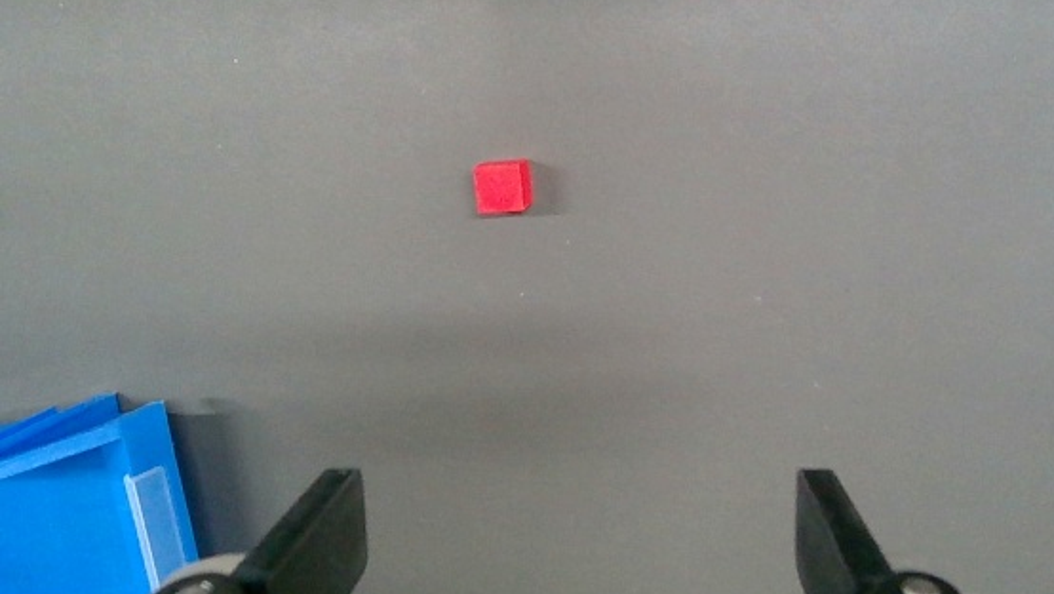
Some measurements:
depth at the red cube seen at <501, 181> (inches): 21.7
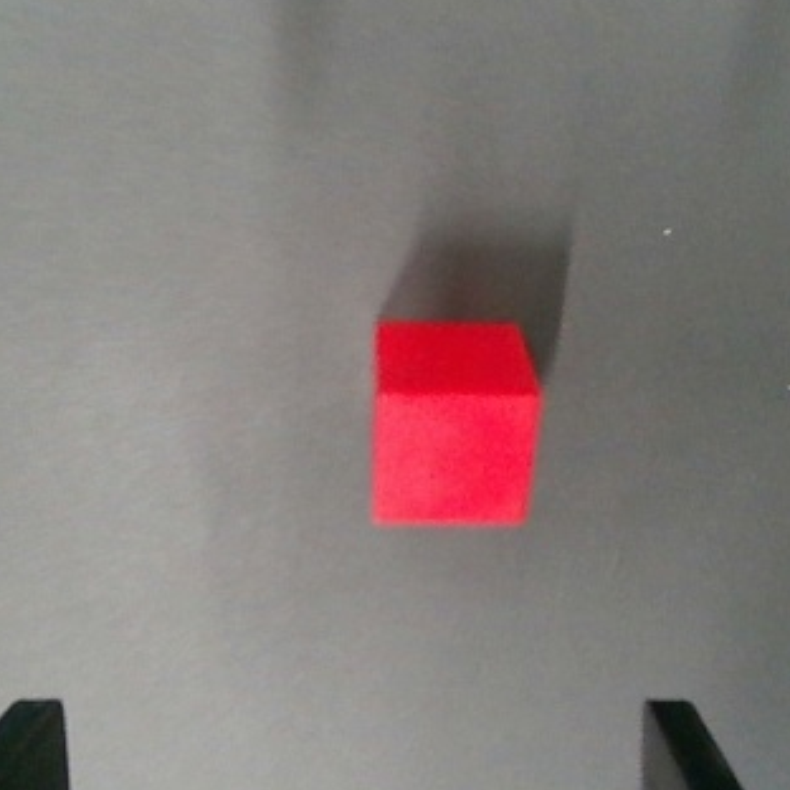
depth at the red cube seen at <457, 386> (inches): 8.5
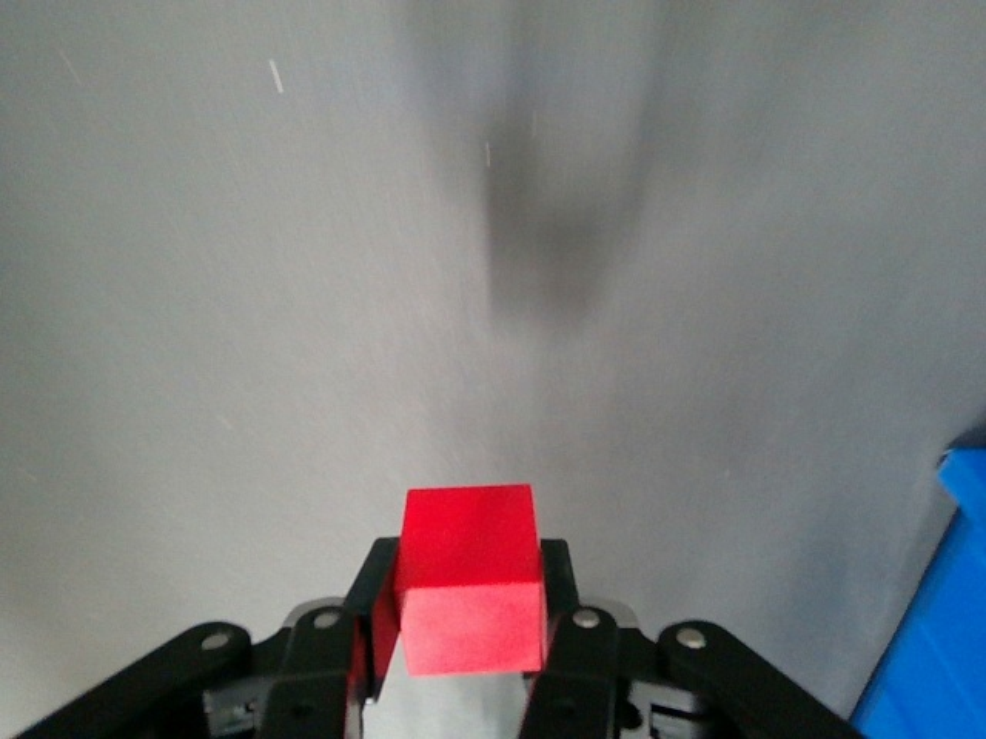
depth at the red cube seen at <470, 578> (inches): 5.4
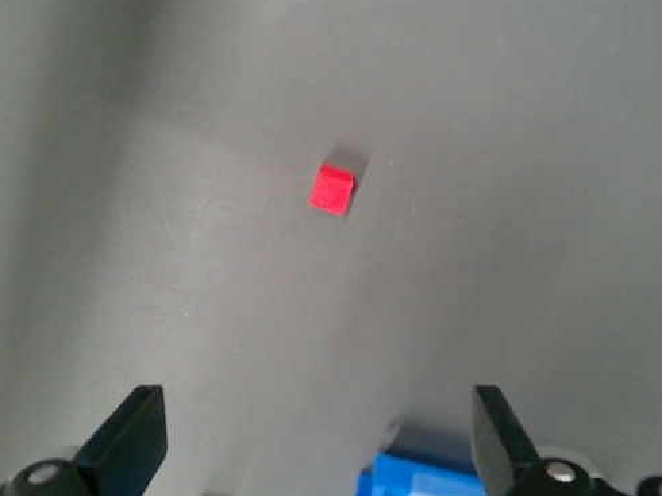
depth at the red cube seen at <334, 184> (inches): 20.3
